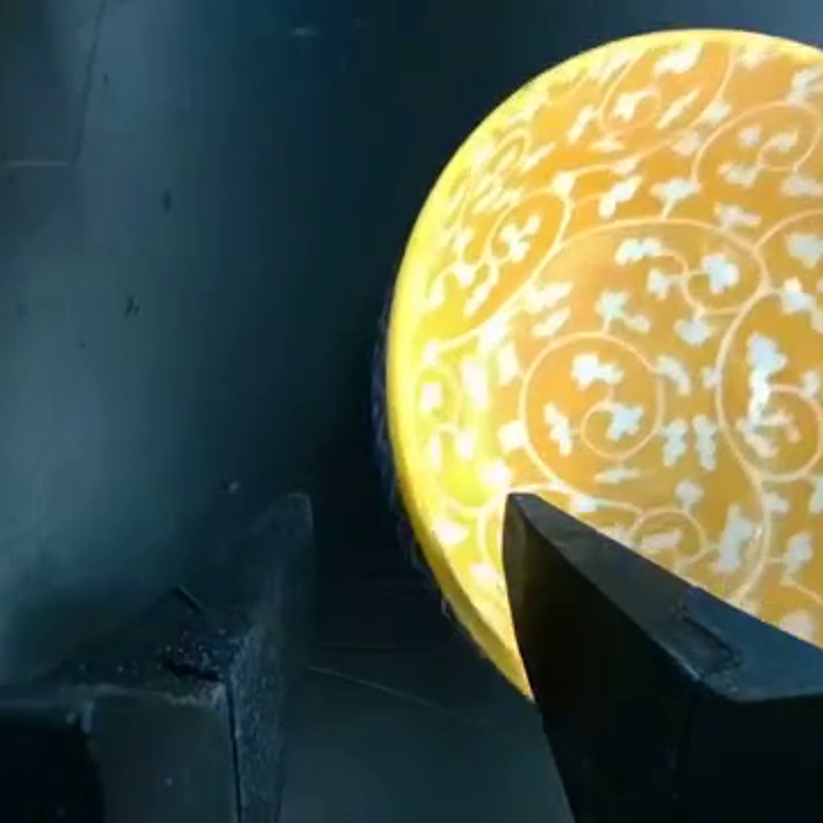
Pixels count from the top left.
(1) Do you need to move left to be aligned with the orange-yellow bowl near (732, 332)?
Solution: Nope
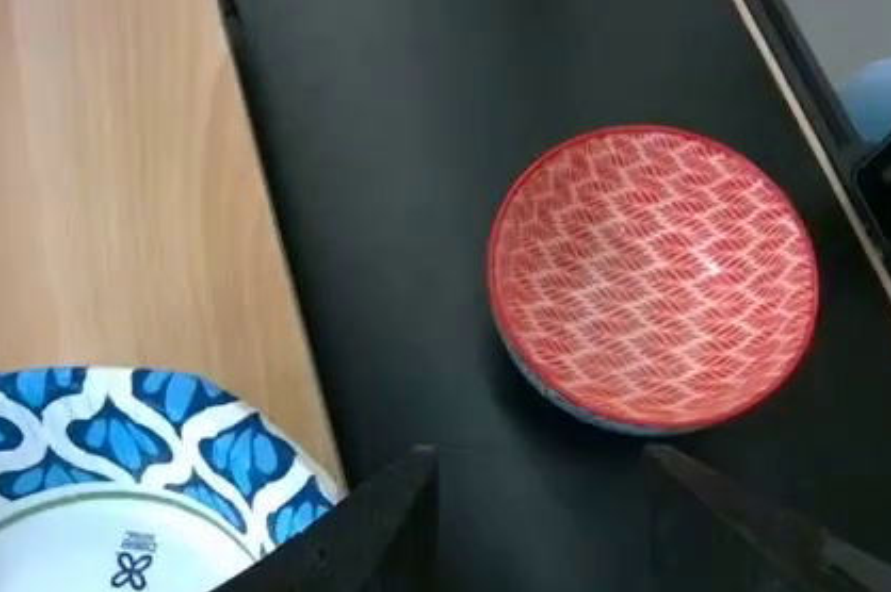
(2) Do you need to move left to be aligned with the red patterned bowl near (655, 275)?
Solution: Nope
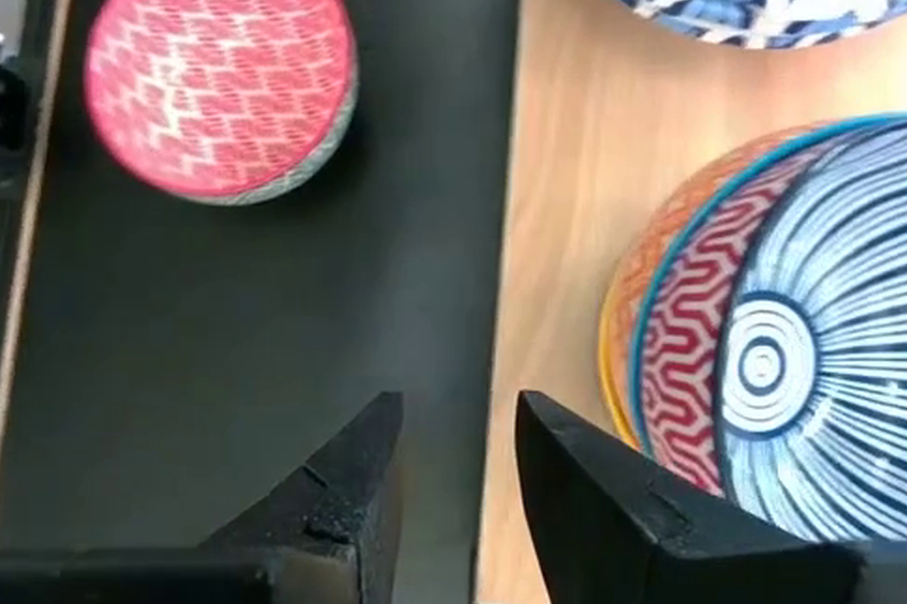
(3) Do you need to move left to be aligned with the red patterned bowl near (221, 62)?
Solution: Yep
